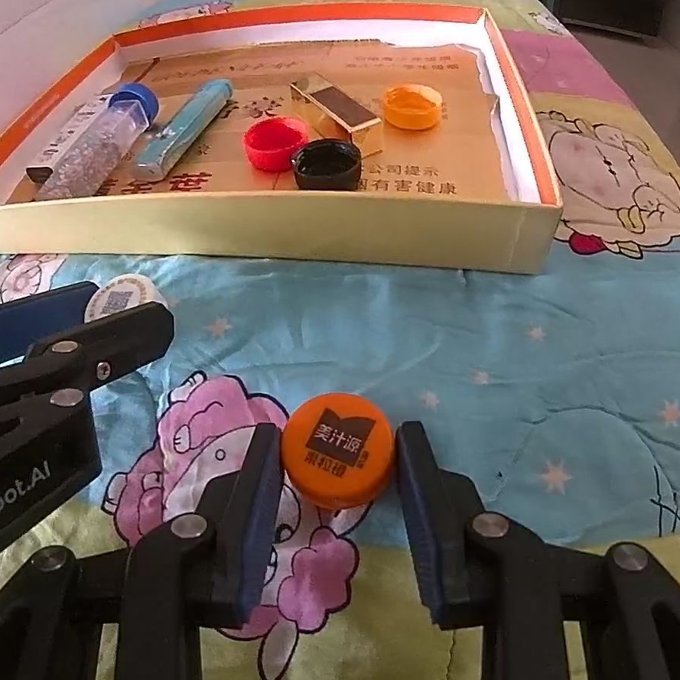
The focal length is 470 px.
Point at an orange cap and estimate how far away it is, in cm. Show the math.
Location: (337, 450)
Opposite edges: (338, 392), (338, 511)
Size in the image = 511 - 392 = 119 px
True size ~ 3.1 cm
Distance from the camera = focal length * true size / size in the image = 470 * 3.1 / 119 = 12.2 cm
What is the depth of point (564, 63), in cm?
28.6
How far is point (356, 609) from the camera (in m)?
0.104
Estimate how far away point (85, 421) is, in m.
0.080
